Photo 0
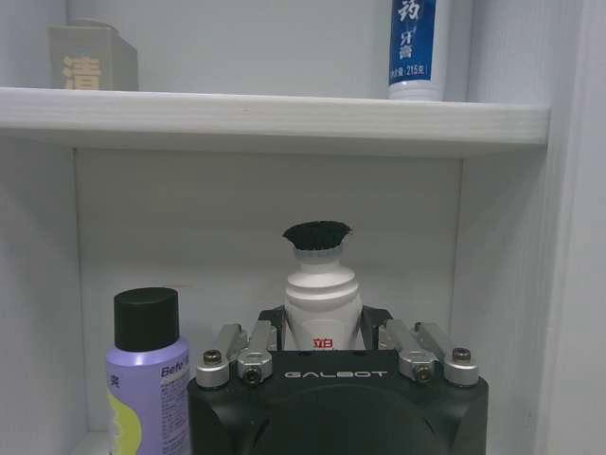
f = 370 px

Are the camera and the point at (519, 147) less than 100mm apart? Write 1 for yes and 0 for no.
0
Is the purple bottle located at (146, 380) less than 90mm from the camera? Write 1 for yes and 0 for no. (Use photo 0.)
0
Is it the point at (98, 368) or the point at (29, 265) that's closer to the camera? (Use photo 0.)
Comparing the point at (98, 368) and the point at (29, 265), the smaller distance from the camera belongs to the point at (29, 265).
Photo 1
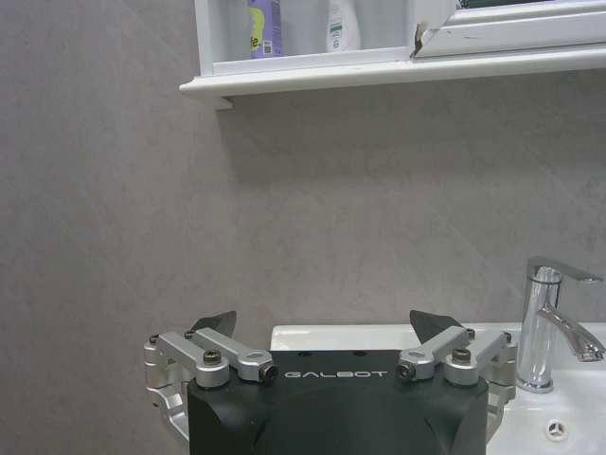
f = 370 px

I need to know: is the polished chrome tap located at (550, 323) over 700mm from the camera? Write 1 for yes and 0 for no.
0
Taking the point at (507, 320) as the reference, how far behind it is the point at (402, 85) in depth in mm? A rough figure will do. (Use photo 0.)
The point at (402, 85) sits deeper in the scene than the point at (507, 320), by 31mm.
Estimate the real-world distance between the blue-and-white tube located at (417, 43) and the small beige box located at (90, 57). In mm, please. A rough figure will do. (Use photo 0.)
Going straight from the blue-and-white tube located at (417, 43) to the small beige box located at (90, 57) covers 179mm.
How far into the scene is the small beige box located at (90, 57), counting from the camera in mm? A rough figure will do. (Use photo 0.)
Seen from the camera, the small beige box located at (90, 57) lies at a depth of 190mm.
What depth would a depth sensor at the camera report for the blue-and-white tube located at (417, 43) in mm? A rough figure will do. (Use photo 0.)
The distance from the camera to the blue-and-white tube located at (417, 43) is 216mm.
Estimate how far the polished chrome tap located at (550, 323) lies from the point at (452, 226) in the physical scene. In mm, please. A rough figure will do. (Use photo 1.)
From the point at (452, 226) to the polished chrome tap located at (550, 323) it is 186mm.
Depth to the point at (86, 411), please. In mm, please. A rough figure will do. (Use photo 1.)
The camera sees the point at (86, 411) at a depth of 717mm.
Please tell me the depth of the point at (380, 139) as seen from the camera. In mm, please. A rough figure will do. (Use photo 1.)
From where the picture was taken, the point at (380, 139) is about 570mm away.
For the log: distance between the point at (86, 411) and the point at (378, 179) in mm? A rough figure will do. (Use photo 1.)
Taking depth into account, the point at (86, 411) and the point at (378, 179) are 705mm apart.
